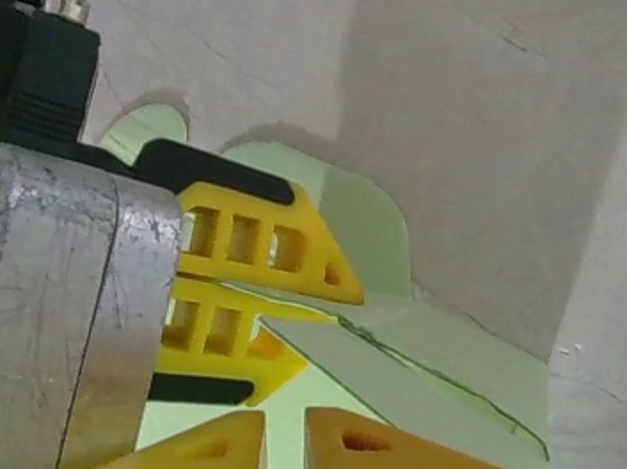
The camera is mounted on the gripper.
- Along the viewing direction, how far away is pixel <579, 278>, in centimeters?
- about 21.8 centimeters
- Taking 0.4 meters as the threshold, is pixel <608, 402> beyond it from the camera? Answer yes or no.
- no
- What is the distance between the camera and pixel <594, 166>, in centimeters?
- about 21.5 centimeters
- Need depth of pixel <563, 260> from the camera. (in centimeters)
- about 21.9 centimeters
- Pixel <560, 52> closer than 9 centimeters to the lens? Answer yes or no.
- no
